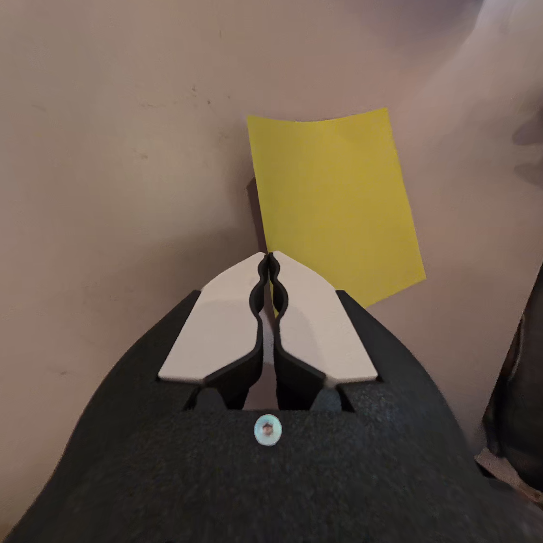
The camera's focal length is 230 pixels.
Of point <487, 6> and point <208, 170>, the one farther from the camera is point <487, 6>.
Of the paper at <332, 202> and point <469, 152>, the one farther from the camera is point <469, 152>.
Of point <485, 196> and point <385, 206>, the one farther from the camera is point <485, 196>.
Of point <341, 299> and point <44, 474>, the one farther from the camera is point <44, 474>.
